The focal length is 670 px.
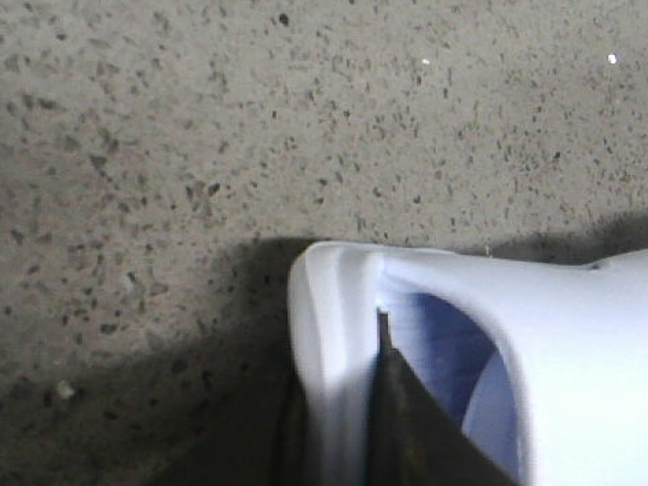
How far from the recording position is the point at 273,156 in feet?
0.483

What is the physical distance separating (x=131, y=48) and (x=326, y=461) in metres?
0.084

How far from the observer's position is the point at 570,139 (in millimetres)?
227

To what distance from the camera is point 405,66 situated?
0.181m

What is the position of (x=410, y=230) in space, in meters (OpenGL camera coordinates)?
(0.022, 0.003, -0.169)

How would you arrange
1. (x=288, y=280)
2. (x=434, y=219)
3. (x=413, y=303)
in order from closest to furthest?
(x=288, y=280) → (x=413, y=303) → (x=434, y=219)

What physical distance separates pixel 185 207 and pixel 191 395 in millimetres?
36

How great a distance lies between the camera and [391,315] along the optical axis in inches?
5.89

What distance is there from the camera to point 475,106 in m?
0.196

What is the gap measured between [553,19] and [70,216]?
18.6 cm

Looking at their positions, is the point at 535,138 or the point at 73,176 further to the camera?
the point at 535,138

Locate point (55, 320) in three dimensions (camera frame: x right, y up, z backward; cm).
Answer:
(-4.4, -1.3, -11.3)

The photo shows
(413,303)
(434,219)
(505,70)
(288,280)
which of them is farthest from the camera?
(505,70)

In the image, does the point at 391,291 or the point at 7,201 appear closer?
the point at 7,201

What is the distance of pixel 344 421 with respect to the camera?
110 millimetres

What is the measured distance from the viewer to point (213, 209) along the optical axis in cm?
13.5

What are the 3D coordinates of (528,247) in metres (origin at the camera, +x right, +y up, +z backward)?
(0.061, -0.001, -0.200)

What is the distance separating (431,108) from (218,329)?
0.090m

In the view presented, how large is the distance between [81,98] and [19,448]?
0.197 ft

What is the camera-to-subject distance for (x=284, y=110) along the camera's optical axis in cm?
15.1

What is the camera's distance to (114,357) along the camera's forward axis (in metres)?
0.118

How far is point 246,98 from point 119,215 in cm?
4.0

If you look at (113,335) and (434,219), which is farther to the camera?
(434,219)
